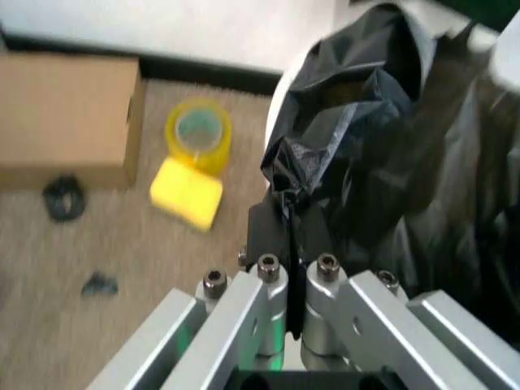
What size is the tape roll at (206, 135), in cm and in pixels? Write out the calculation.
Physical span ~ 12.2 cm
Opposite edges: (167, 120), (230, 145)
Span in pixels = sqrt((230 - 167)**2 + (145 - 120)**2) = 68 px
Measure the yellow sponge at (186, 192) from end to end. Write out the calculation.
Physical span ~ 11.4 cm
Opposite edges: (155, 177), (217, 208)
Span in pixels = sqrt((217 - 155)**2 + (208 - 177)**2) = 69 px
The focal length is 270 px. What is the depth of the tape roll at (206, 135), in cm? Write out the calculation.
Depth = focal length * physical span / span in pixels = 270 * 12.2 / 68 = 48.4 cm
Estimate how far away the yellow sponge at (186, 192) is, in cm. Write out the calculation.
Depth = focal length * physical span / span in pixels = 270 * 11.4 / 69 = 44.6 cm
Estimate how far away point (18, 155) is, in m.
0.391
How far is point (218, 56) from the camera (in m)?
0.548
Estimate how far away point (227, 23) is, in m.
0.502
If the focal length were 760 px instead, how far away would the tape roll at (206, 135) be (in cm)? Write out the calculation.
Depth = focal length * physical span / span in pixels = 760 * 12.2 / 68 = 136.4 cm
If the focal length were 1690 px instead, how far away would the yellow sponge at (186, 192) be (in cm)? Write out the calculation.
Depth = focal length * physical span / span in pixels = 1690 * 11.4 / 69 = 279.2 cm
